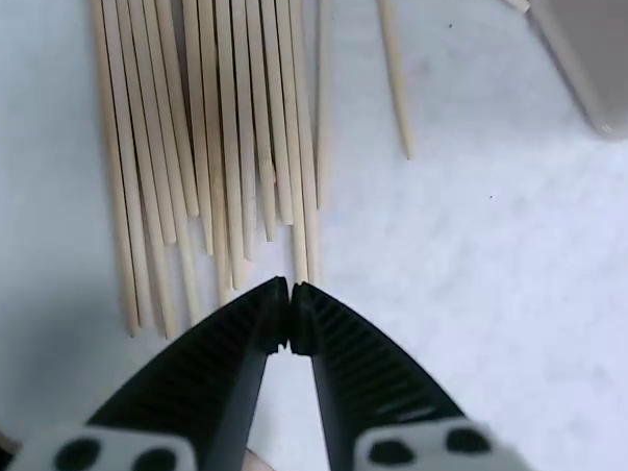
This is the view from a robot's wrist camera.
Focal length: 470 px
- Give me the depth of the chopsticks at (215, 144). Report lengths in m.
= 0.197
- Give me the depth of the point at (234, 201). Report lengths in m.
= 0.197
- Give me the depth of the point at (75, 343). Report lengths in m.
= 0.198
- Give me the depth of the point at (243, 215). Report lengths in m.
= 0.199
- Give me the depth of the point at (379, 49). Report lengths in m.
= 0.207
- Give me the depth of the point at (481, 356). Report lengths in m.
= 0.216
